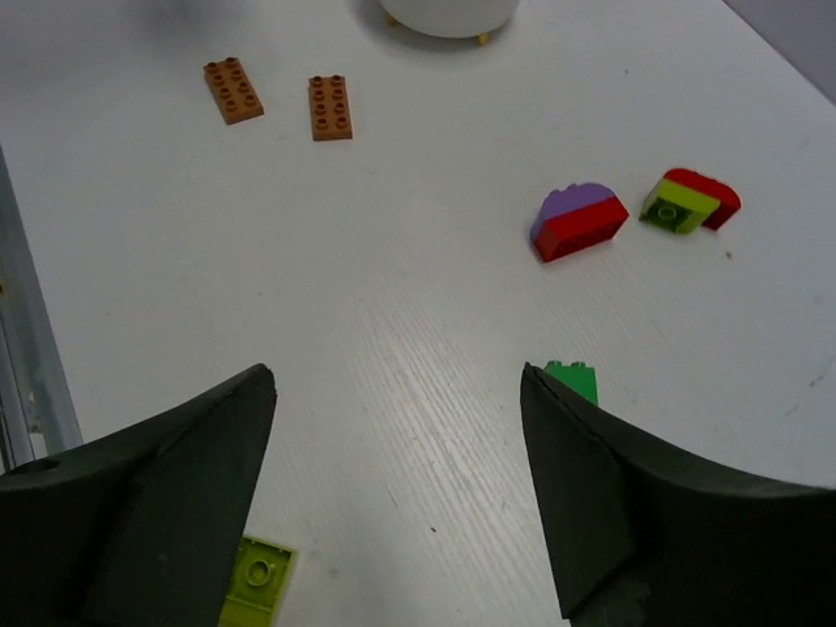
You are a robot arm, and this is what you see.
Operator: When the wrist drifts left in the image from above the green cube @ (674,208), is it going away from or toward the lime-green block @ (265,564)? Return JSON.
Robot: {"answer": "toward"}
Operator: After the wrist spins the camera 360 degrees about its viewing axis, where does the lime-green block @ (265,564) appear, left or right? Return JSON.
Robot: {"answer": "left"}
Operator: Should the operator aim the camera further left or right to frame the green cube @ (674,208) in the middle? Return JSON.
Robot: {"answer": "right"}
